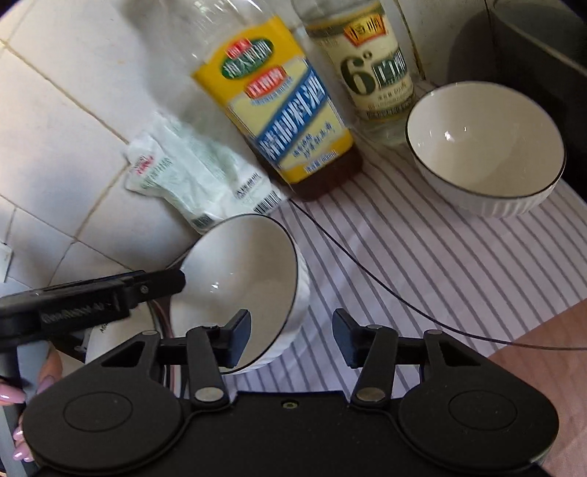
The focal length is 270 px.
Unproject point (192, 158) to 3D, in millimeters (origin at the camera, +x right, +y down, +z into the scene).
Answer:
(-88, -86, 222)

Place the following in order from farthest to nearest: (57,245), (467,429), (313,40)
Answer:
(57,245), (313,40), (467,429)

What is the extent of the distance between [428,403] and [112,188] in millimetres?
309

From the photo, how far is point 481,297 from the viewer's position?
0.142m

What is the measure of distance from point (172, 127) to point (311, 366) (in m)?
0.230

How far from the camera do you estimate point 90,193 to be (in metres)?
0.231

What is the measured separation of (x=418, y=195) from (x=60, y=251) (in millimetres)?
413

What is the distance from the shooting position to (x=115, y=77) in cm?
15.9

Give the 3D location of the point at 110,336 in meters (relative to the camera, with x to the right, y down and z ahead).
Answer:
(-0.241, 0.108, 0.293)

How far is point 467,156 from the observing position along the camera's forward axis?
0.167 meters

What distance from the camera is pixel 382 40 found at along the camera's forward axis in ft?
0.466

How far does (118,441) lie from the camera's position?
0.036m

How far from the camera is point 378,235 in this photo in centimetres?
20.2

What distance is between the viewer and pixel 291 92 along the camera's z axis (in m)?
0.164

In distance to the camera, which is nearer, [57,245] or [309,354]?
[309,354]

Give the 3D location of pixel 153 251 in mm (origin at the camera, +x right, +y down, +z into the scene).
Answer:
(-178, -5, 321)

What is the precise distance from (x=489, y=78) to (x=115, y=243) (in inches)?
20.95

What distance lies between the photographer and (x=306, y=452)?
1.62 inches

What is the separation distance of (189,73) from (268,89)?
0.088 m

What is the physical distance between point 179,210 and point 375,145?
0.193m

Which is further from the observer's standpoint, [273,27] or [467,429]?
[273,27]

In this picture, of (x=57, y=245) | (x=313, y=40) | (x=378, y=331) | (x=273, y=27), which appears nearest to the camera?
(x=378, y=331)

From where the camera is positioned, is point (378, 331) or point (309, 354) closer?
point (378, 331)
